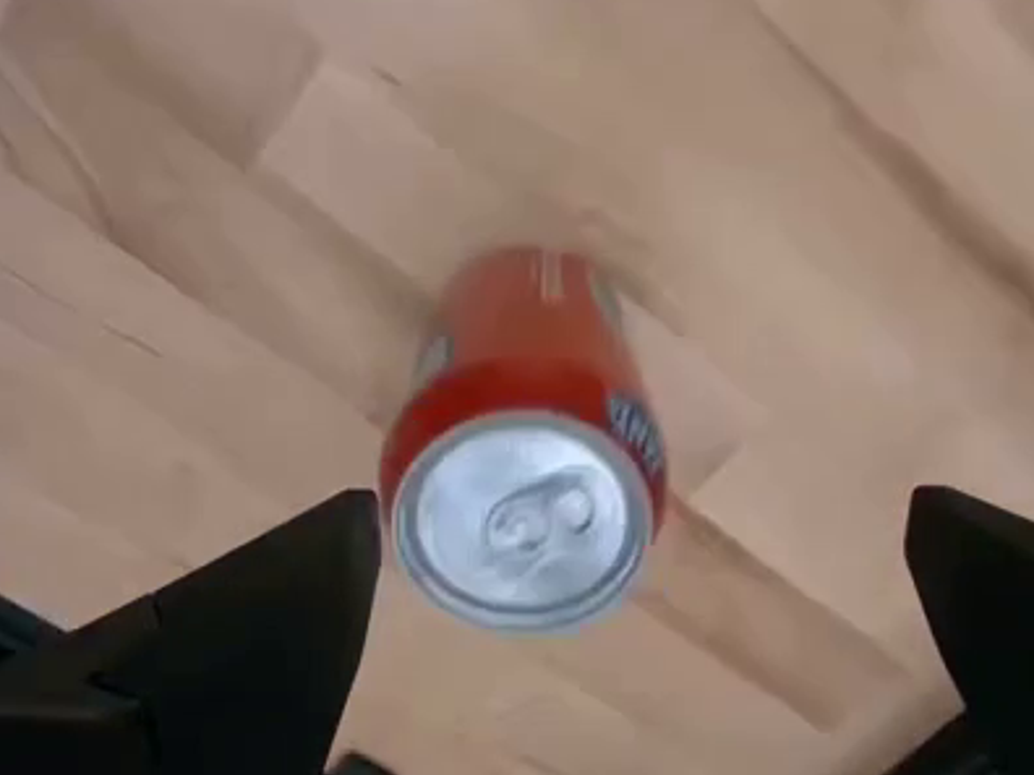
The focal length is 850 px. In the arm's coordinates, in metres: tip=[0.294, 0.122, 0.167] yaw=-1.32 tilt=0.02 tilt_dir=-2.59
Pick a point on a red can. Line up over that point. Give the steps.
Red can: at (523, 455)
Where the gripper would land: (604, 230)
Offset right in the image: about -0.020 m
Offset up in the image: about -0.018 m
Image right, in the arm's axes = (cos(yaw), sin(yaw)) = (cos(-1.32), sin(-1.32)) = (0.248, -0.969)
Image up, in the arm's axes = (-sin(yaw), cos(yaw)) = (0.969, 0.248)
Move = offset right * image right + offset up * image up = -0.020 * (0.248, -0.969) + (-0.018) * (0.969, 0.248) = (-0.022, 0.015) m
New position = tip + move = (0.294, 0.122) + (-0.022, 0.015) = (0.272, 0.137) m
Length of the move = sqrt((-0.022)^2 + 0.015^2) = 0.027 m
Already lined up (within 0.02 m)? 0.027 >= 0.02, so no
